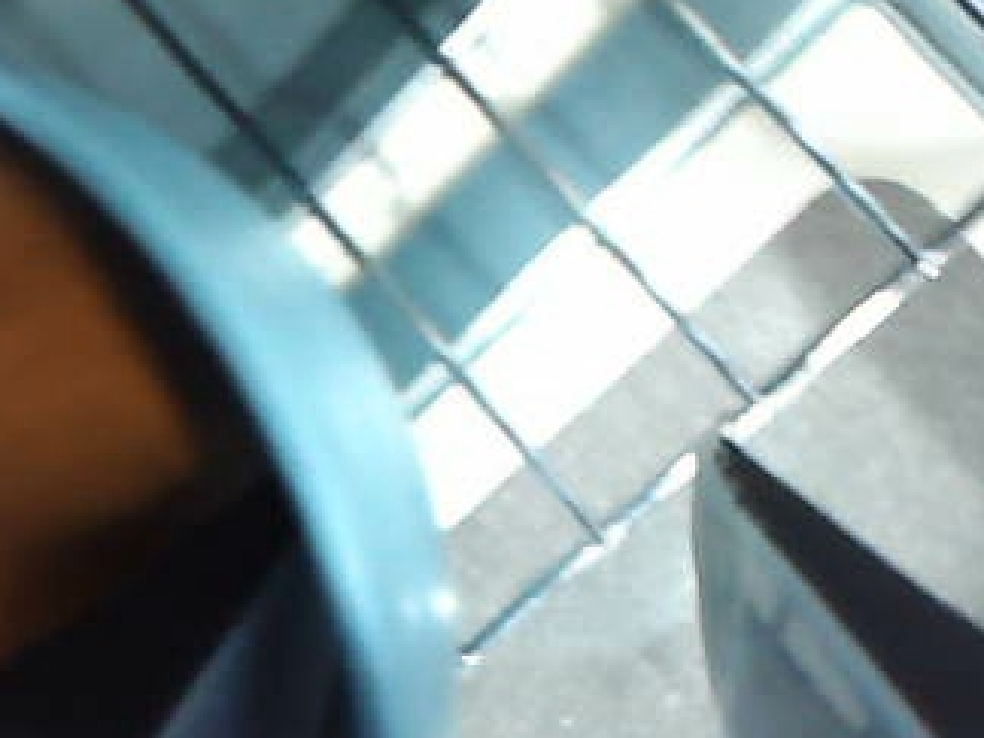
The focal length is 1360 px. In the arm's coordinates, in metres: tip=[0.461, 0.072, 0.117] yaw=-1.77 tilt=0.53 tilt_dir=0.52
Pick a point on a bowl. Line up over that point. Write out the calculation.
Bowl: pixel (314, 396)
Where the gripper would land: (533, 469)
Offset right in the picture ≈ -0.003 m
Offset up in the picture ≈ 0.012 m
Picture right, in the arm's axes = (cos(yaw), sin(yaw)) = (cos(-1.77), sin(-1.77)) = (-0.198, -0.980)
Picture up, in the arm's axes = (-sin(yaw), cos(yaw)) = (0.980, -0.198)
Move = offset right × picture right + offset up × picture up = -0.003 × (-0.198, -0.980) + 0.012 × (0.980, -0.198) = (0.012, 0.001) m
New position = tip + move = (0.461, 0.072) + (0.012, 0.001) = (0.473, 0.073) m
Length of the move = √(0.012² + 0.001²) = 0.012 m
Lined up already (within 0.02 m)? 0.012 < 0.02, so yes
